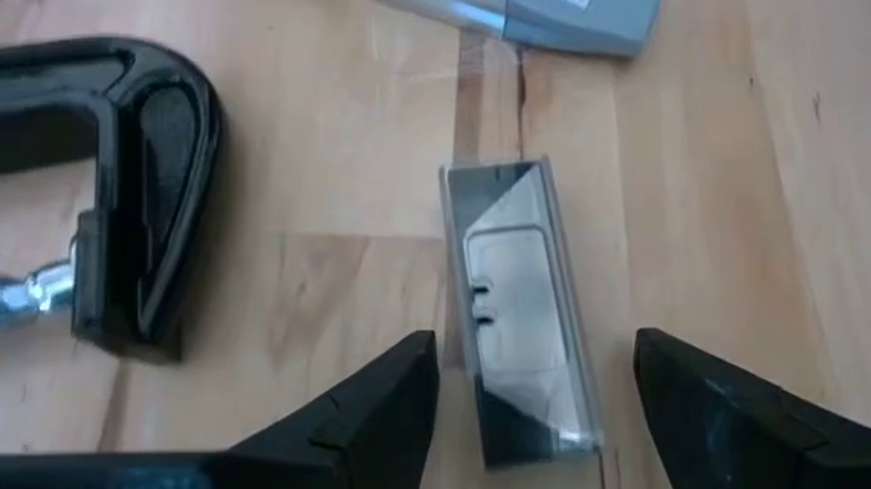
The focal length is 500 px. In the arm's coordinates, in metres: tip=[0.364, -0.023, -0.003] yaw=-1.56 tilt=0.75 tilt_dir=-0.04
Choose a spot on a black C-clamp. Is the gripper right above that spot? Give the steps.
Black C-clamp: at (104, 97)
Going straight down, the gripper lands at: (535, 348)
Error right in the picture ≈ -0.095 m
Error up in the picture ≈ 0.049 m
Picture right, in the arm's axes = (cos(yaw), sin(yaw)) = (cos(-1.56), sin(-1.56)) = (0.011, -1.000)
Picture up, in the arm's axes = (-sin(yaw), cos(yaw)) = (1.000, 0.011)
Move = error right * picture right + error up * picture up = -0.095 * (0.011, -1.000) + 0.049 * (1.000, 0.011) = (0.048, 0.096) m
Goal = tip + move = (0.364, -0.023) + (0.048, 0.096) = (0.412, 0.073) m
Distance to move = sqrt(0.048^2 + 0.096^2) = 0.107 m
Lined up (within 0.02 m)? 0.107 >= 0.02, so no
